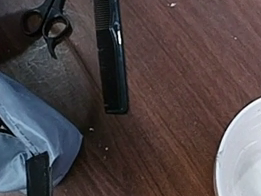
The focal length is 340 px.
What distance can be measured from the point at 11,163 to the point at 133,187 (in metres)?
0.107

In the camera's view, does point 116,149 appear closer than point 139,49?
Yes

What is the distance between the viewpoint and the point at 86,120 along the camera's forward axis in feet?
0.982

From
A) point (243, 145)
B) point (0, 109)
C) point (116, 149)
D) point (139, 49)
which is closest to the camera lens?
point (0, 109)

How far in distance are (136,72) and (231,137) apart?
0.381ft

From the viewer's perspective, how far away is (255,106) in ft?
0.781

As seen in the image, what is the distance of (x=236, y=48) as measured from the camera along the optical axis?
1.063ft

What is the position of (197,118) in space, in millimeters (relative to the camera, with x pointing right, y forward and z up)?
(60, 301, -19)

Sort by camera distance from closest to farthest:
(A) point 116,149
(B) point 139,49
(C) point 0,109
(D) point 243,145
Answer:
(C) point 0,109 → (D) point 243,145 → (A) point 116,149 → (B) point 139,49

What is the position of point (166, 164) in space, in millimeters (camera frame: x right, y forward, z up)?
(31, 287, -57)

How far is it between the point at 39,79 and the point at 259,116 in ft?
0.649

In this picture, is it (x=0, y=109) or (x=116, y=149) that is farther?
(x=116, y=149)

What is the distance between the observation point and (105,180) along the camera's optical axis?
0.282 m

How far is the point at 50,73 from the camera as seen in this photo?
314 millimetres

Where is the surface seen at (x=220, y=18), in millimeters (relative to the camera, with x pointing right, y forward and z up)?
(94, 334, 80)

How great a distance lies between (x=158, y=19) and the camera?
33.3cm

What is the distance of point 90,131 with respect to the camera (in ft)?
0.973

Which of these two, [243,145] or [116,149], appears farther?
[116,149]

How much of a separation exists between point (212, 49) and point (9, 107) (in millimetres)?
206

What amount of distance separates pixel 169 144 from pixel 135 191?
0.163 ft

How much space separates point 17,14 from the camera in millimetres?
336

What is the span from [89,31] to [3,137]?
0.507 ft

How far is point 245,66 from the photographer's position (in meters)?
0.317
